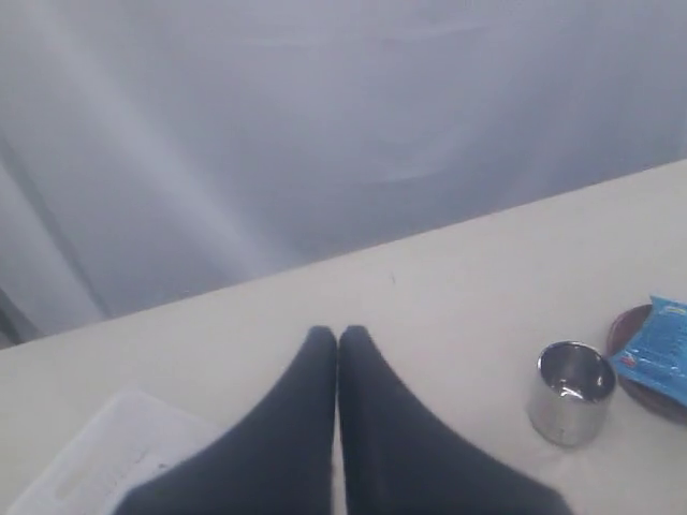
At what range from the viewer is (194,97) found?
2.733 feet

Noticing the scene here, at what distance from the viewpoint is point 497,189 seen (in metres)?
1.124

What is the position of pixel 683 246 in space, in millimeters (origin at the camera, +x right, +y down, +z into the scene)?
(443, 16, 692)

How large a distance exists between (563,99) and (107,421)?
0.940 metres

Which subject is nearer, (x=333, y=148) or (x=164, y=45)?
(x=164, y=45)

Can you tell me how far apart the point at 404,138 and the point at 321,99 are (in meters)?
0.186

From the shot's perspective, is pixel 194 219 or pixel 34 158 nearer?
pixel 34 158

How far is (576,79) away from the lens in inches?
39.54

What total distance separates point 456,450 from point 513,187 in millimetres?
1127

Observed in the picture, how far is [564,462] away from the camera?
495 millimetres

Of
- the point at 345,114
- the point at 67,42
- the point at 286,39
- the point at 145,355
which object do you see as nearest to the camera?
the point at 145,355

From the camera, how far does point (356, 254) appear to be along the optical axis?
2.468ft

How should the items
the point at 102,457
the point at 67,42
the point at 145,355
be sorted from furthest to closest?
the point at 67,42 → the point at 145,355 → the point at 102,457

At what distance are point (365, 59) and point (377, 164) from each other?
0.206m

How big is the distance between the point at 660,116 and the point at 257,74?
82.4 centimetres

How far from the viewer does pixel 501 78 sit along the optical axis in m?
0.971

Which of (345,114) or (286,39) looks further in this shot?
(345,114)

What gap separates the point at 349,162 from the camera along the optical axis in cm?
99.2

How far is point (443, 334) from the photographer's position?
627mm

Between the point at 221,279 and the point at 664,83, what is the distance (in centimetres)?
94.8

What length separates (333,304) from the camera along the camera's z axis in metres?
0.686

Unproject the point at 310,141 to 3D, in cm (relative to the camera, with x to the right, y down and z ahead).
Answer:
(-5.5, -16.6, 94.1)

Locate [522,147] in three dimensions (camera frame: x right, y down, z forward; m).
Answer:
(0.366, -0.175, 1.075)
